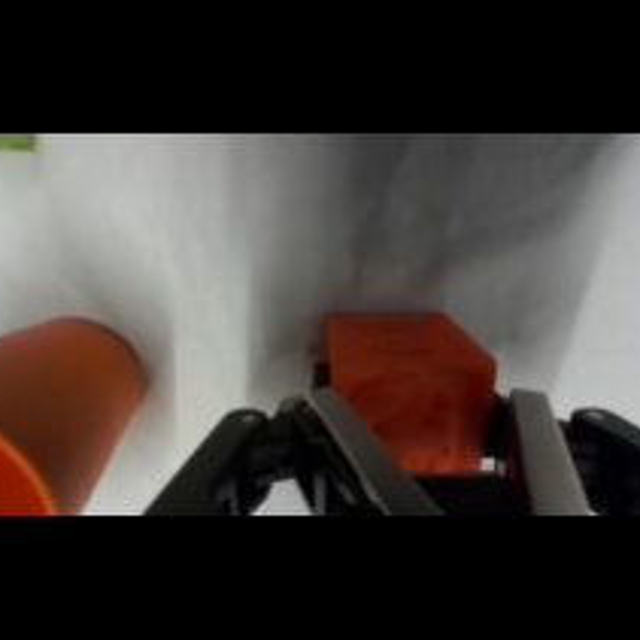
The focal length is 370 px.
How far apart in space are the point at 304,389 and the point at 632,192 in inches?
6.22

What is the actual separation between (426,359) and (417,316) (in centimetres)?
4.1

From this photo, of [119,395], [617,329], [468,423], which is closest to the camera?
[468,423]

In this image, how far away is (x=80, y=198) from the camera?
0.475 ft

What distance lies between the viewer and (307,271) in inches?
6.08

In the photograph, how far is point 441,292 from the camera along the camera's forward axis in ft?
0.519

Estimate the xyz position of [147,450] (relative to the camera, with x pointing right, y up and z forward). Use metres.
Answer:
(-0.085, -0.064, 0.178)

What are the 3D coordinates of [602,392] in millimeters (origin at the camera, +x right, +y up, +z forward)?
(134, -35, 174)

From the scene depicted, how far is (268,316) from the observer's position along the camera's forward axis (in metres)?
0.160

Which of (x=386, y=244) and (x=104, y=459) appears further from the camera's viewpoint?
(x=386, y=244)

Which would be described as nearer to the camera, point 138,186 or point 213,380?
point 138,186

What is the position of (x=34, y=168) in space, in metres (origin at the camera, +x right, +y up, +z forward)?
(-0.109, 0.058, 0.141)

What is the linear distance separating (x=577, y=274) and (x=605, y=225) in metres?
0.021

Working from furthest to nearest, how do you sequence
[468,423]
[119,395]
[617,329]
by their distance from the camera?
[617,329], [119,395], [468,423]

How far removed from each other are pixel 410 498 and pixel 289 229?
0.364ft

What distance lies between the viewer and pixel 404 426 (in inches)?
4.70

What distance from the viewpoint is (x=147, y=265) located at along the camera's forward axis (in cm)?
15.3

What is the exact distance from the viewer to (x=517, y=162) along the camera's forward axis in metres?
0.144

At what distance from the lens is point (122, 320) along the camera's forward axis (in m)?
0.159

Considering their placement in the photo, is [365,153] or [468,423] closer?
[468,423]

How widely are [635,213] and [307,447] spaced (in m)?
0.162

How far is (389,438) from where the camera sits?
4.74 inches

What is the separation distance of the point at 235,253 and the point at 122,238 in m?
0.045
